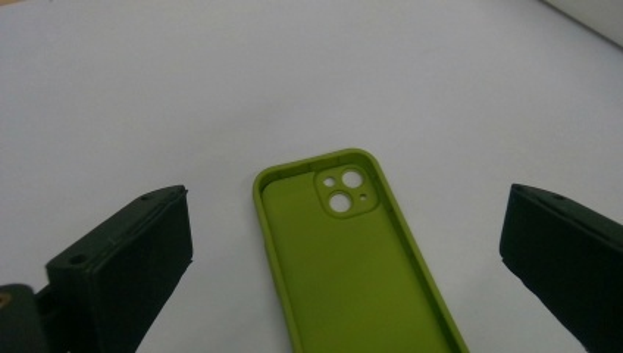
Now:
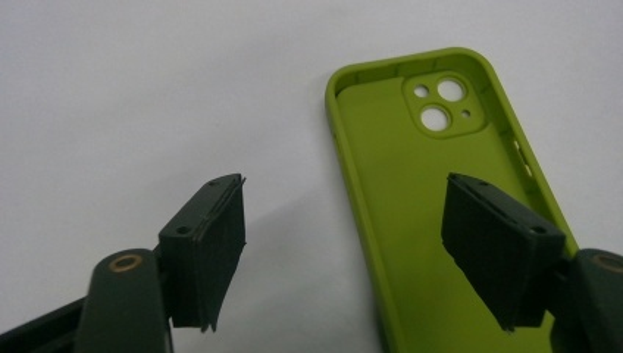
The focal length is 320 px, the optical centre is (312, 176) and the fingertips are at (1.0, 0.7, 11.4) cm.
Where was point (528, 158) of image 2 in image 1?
[405, 231]
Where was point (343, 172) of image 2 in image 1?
[265, 248]
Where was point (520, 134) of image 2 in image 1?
[399, 214]
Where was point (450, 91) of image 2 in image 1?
[351, 180]
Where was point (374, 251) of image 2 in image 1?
[288, 312]
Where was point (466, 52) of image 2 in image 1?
[359, 151]
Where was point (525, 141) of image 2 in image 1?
[403, 219]
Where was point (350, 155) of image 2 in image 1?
[270, 238]
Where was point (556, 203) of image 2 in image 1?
[425, 265]
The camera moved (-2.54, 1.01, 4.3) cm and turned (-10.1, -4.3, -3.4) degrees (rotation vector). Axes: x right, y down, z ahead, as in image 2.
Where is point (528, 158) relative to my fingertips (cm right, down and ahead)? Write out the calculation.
Match in image 1: (405, 231)
Lens distortion: small
Without the rotation = (405, 231) rotated by (10.1, 4.3, 3.4) degrees = (428, 181)
Parallax in x = 428 - 528 = -100 px
Pixels from centre = 428 - 312 = 116 px
Depth = (focal length * move right - pixels from centre * move ahead) / parallax = (320 * (-2.54) - 116 * 4.3) / (-100) = (-812.8 - 498.8) / (-100) = -1311.6 / (-100) = 13.1 cm
Right of the camera = (x - centre x) * depth / focal length = (528 - 312) * 13.1 / 320 = 8.8 cm
Down from the camera = (y - centre y) * depth / focal length = (158 - 176) * 13.1 / 320 = -0.7 cm
Offset = (right, down, depth) - fingertips = (8.8, -0.7, 13.1) - (1.0, 0.7, 11.4) = (7.8, -1.4, 1.7) cm
Between the fingers? no
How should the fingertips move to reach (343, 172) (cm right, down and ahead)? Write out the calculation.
Match in image 1: (265, 248)
Lens distortion: small
Without the rotation = (265, 248) rotated by (10.1, 4.3, 3.4) degrees = (288, 188)
Parallax in x = 288 - 343 = -55 px
Pixels from centre = 288 - 312 = -24 px
Depth = (focal length * move right - pixels from centre * move ahead) / parallax = (320 * (-2.54) - (-24) * 4.3) / (-55) = (-812.8 - (-103.2)) / (-55) = -709.6 / (-55) = 12.9 cm
Right of the camera = (x - centre x) * depth / focal length = (343 - 312) * 12.9 / 320 = 1.2 cm
Down from the camera = (y - centre y) * depth / focal length = (172 - 176) * 12.9 / 320 = -0.2 cm
Offset = (right, down, depth) - fingertips = (1.2, -0.2, 12.9) - (1.0, 0.7, 11.4) = (0.2, -0.9, 1.5) cm
Between the fingers? no
